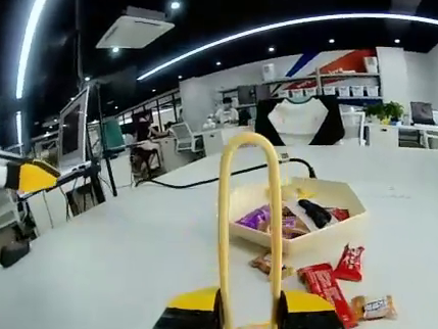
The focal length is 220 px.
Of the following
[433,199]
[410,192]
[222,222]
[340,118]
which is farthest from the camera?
[340,118]

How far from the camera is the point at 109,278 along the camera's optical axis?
22.2cm

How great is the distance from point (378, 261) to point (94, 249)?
0.410 m

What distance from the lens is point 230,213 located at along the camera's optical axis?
308mm

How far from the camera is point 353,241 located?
210 mm

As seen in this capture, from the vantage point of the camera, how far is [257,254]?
23.1 centimetres

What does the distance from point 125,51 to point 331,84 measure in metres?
4.405

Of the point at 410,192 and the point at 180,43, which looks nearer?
the point at 410,192

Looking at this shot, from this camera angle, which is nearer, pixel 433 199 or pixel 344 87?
pixel 433 199

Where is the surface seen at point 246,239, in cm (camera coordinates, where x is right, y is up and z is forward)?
(3.5, -9.8, 26.8)

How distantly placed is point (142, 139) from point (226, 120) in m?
1.837

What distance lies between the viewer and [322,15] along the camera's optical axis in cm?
255.8

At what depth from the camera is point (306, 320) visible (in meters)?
0.062

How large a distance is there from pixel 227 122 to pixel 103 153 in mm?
3173

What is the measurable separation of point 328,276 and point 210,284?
117 millimetres

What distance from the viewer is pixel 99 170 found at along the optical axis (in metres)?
0.765

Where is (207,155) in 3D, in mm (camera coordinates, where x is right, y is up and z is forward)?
(-188, 146, 3583)

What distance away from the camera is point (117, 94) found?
5.793 feet

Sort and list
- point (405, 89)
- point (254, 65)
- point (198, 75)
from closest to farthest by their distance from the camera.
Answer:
point (405, 89), point (254, 65), point (198, 75)

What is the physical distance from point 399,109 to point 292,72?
3.099 metres

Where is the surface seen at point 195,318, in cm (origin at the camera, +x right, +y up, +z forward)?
(-1.2, -6.0, 6.9)

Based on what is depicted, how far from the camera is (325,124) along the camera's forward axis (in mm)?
959

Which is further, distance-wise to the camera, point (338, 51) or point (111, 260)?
point (338, 51)
